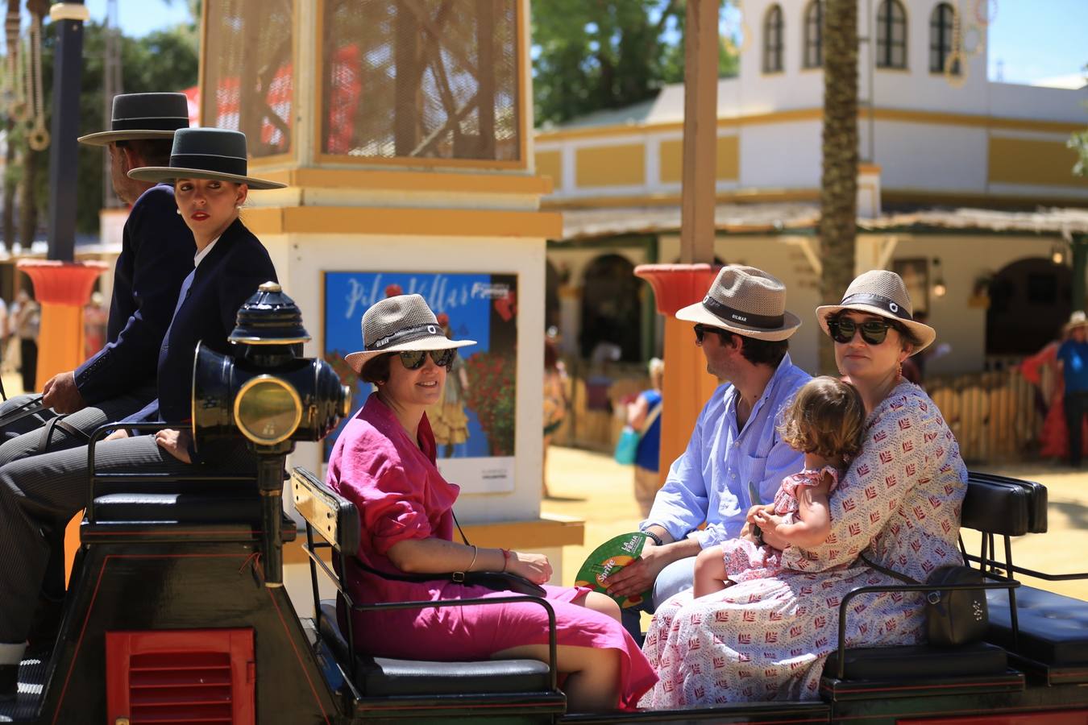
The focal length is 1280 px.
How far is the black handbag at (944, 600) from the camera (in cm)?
366.6
